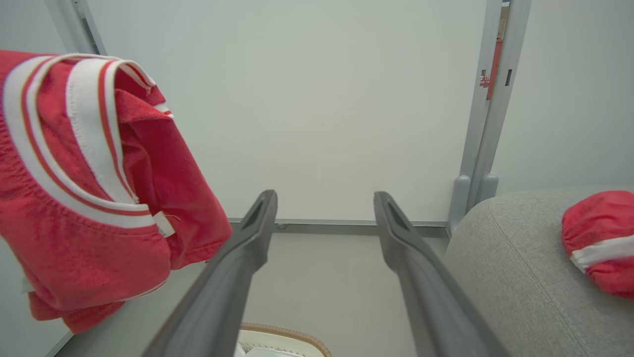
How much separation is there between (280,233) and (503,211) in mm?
737

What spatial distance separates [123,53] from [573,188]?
3.454 feet

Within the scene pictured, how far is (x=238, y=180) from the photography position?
32.12 inches

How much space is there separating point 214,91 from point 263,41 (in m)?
0.199

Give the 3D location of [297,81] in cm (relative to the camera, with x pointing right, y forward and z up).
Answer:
(-4.8, 62.0, 29.3)

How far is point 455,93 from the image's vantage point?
22.40 inches

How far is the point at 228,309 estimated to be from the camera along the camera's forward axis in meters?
0.065

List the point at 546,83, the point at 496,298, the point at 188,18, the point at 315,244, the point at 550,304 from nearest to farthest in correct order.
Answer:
the point at 550,304 < the point at 496,298 < the point at 546,83 < the point at 188,18 < the point at 315,244

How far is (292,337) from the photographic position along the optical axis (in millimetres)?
438

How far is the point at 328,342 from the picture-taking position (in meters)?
0.567

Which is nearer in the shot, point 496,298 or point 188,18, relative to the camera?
point 496,298

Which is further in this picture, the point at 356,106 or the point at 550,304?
the point at 356,106

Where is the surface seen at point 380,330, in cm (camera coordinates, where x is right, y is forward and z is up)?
(15.2, 57.5, -31.9)

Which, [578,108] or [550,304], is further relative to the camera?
[578,108]

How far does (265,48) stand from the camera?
0.591 meters

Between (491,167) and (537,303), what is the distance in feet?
1.612

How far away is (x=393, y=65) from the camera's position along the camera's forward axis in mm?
564

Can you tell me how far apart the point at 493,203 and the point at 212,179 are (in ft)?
2.554

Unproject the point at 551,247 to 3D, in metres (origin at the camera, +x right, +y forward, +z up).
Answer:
(0.281, 0.280, -0.061)

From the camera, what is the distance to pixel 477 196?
0.687 meters

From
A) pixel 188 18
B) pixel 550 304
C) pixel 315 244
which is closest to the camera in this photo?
pixel 550 304

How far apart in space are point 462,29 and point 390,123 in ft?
0.793

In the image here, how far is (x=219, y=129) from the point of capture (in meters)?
0.732
